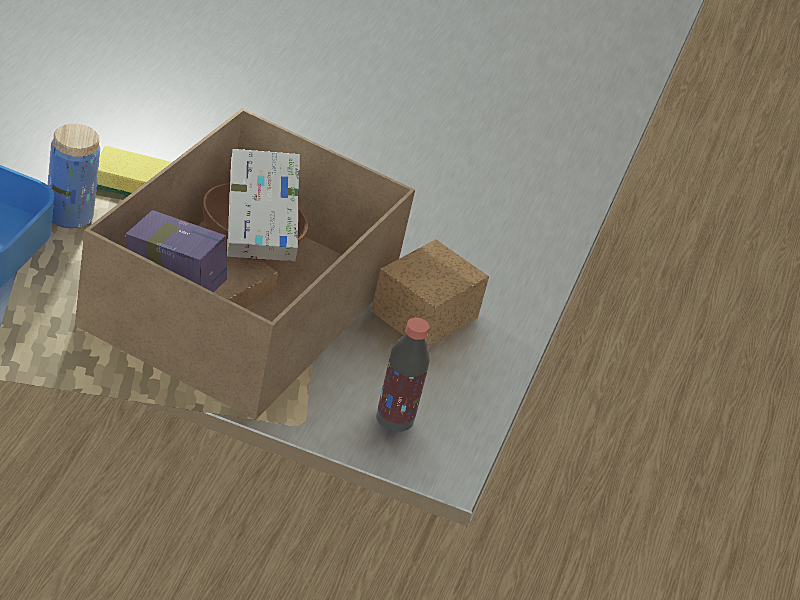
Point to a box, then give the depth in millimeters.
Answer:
(181, 248), 2541 millimeters

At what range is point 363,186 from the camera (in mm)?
2805

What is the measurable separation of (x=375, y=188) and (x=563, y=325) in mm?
1347

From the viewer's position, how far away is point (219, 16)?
132.51 inches

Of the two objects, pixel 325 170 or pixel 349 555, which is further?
pixel 349 555

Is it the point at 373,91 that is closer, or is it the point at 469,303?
the point at 469,303

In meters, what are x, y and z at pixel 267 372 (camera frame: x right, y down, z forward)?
(-0.177, 0.097, 2.535)

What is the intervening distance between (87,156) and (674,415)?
1.602m

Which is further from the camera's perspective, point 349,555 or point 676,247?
point 676,247

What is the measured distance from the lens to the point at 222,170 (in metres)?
2.873

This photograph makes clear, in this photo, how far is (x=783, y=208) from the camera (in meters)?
4.577

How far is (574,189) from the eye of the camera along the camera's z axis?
315.0 centimetres

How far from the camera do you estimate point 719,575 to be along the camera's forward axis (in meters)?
3.569

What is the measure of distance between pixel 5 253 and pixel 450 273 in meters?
0.637

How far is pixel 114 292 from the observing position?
8.484ft

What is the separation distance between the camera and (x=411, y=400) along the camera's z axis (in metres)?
2.581

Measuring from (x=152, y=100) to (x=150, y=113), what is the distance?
39 millimetres

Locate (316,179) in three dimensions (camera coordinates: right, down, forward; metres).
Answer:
(-0.125, -0.180, 2.842)

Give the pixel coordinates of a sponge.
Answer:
(126, 170)
